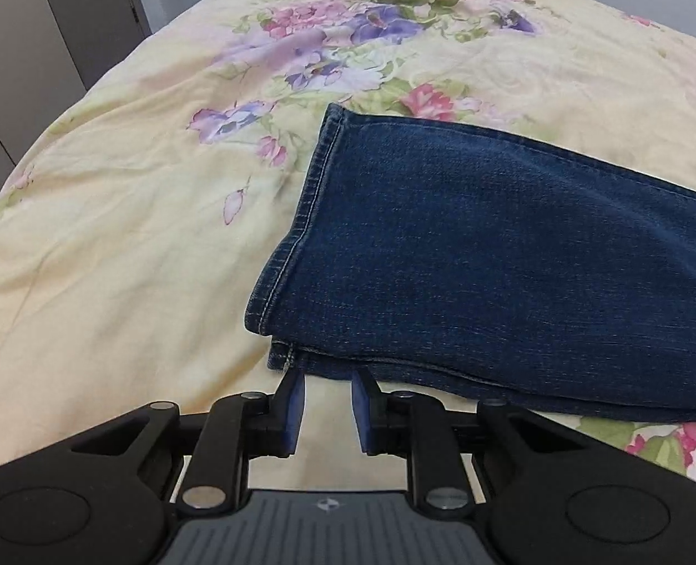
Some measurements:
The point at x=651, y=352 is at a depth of 178mm.
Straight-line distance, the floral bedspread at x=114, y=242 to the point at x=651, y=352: 328mm.
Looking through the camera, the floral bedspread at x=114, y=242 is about 238mm away.
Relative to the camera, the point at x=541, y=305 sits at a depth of 198mm.
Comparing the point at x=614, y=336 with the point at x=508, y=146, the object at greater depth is the point at x=508, y=146.
